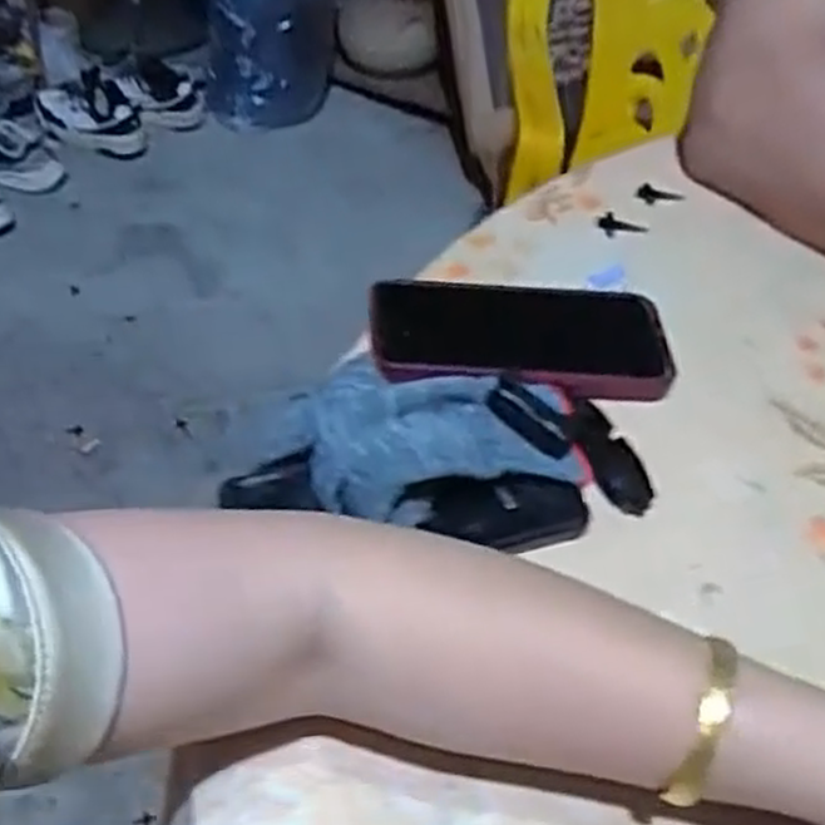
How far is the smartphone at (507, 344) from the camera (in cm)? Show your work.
Edge pixels: (370, 333), (671, 352)
Physical size parallel to the image plane ≈ 16.1 cm
Size in pixels = √((671 - 370)² + (352 - 333)²) = 302 px
Focal length ≈ 970 px
Distance = focal length · physical size / size in pixels = 970 · 16.1 / 302 = 51.7 cm
